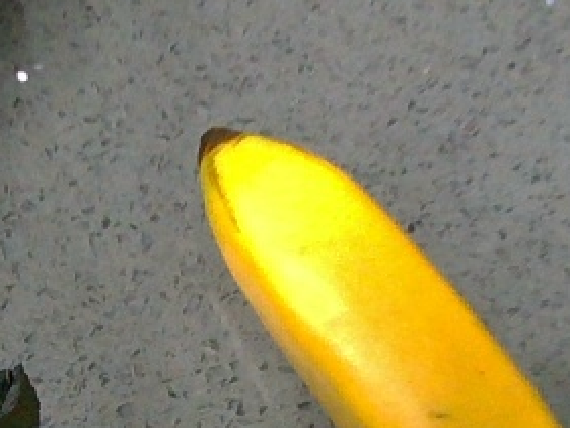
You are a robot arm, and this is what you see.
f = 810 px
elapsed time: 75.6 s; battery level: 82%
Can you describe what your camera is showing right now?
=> A bright yellow banana with a dark tip lies on a grey speckled surface, with a small dark object at the lower left edge.
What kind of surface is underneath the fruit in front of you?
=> A grey speckled surface
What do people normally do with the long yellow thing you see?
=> Peel it and eat it
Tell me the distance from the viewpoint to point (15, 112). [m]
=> Roughly 0.197 m
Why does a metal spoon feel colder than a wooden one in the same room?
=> Metal conducts heat away from your hand faster than wood does.
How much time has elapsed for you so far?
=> 75.6 s
